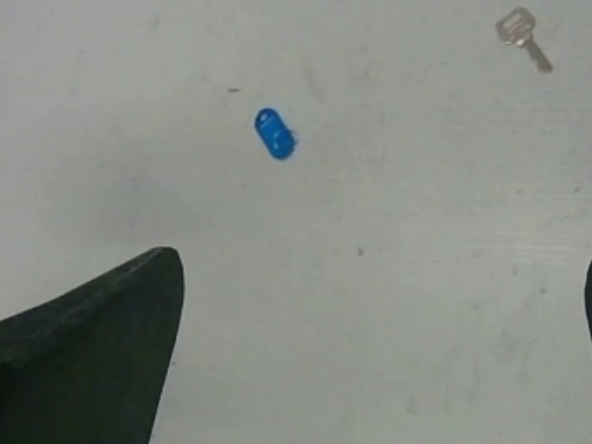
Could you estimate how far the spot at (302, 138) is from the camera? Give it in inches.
20.8 in or so.
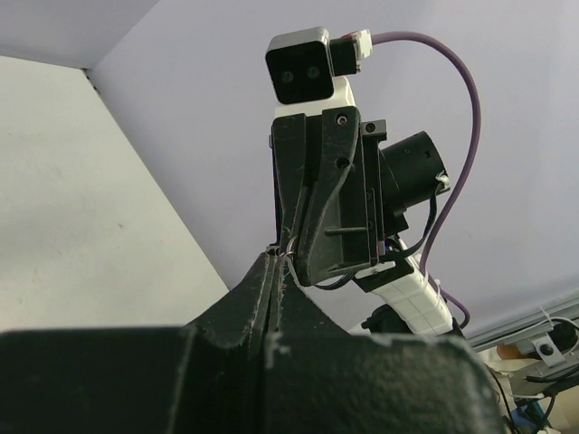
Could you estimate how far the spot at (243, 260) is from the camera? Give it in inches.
36.1 in or so.
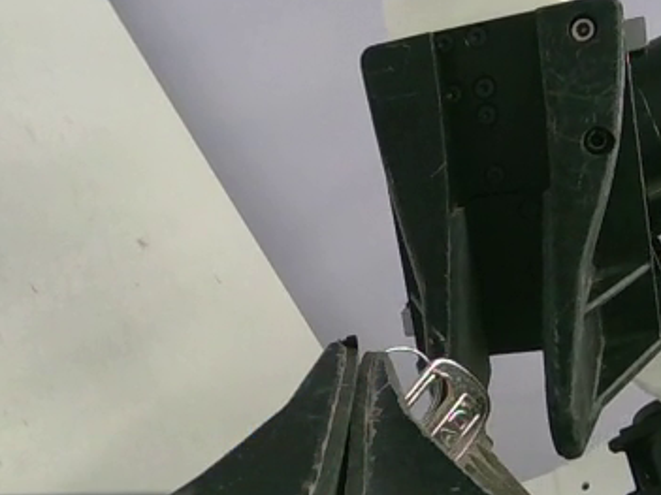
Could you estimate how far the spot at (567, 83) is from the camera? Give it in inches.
7.6 in or so.
